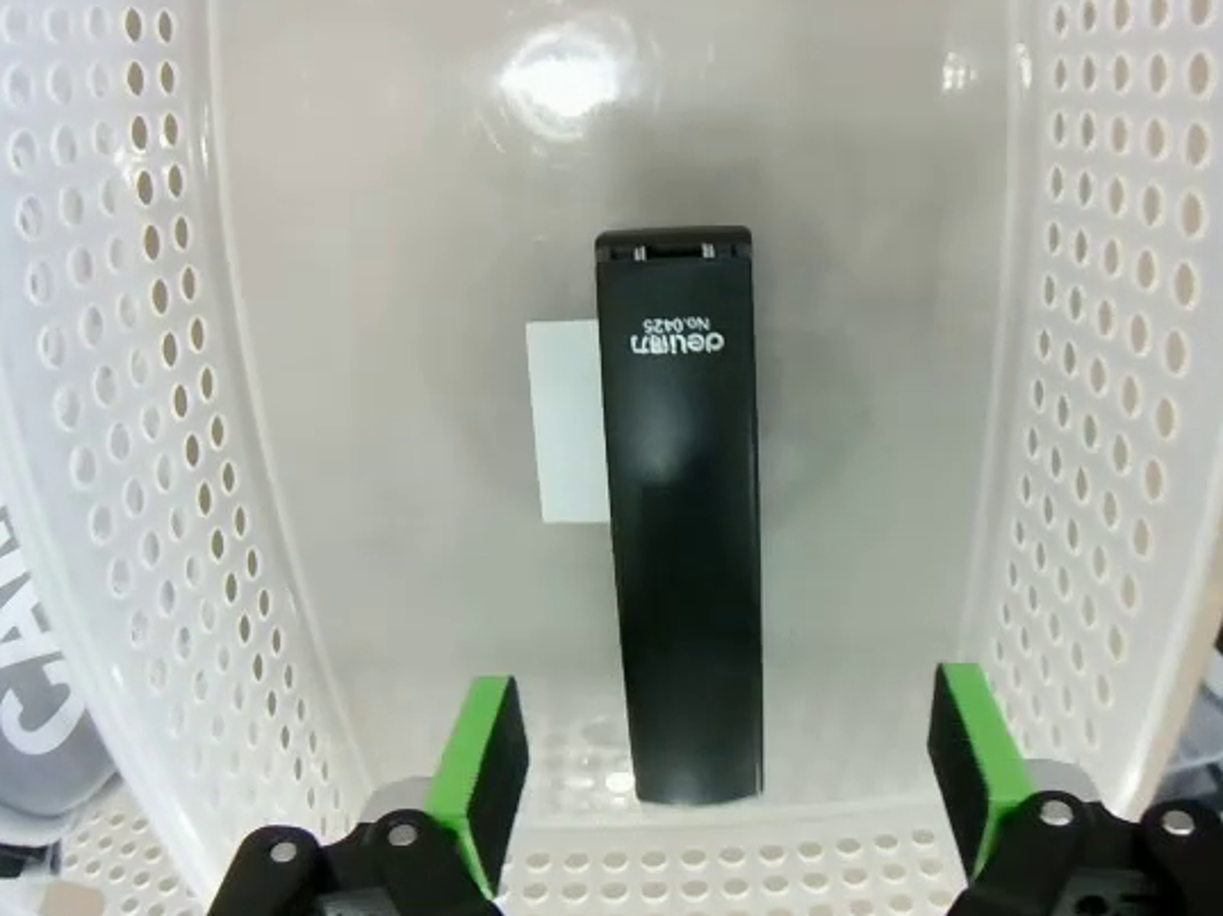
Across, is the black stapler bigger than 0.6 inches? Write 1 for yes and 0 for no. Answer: 1
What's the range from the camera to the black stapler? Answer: 5.9 inches
